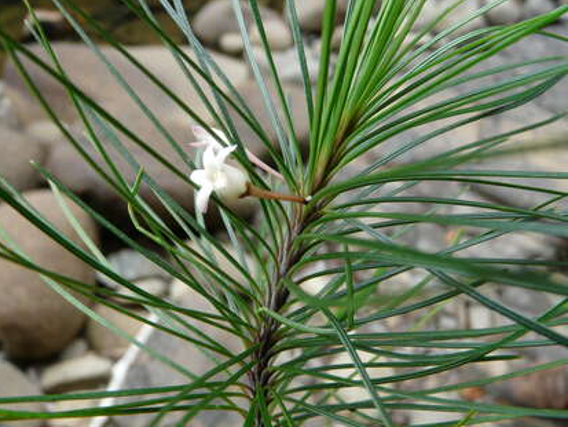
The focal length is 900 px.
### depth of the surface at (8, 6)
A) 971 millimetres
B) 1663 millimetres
B) 1663 millimetres

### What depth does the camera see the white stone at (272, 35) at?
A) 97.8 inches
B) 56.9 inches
B) 56.9 inches

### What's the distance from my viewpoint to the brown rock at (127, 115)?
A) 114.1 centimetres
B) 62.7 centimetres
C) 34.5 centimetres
A) 114.1 centimetres

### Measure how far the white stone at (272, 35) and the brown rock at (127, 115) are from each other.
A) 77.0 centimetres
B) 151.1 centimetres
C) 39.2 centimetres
C) 39.2 centimetres

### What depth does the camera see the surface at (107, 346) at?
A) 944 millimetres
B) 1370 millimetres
A) 944 millimetres

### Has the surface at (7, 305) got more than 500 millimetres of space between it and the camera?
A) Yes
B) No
A) Yes

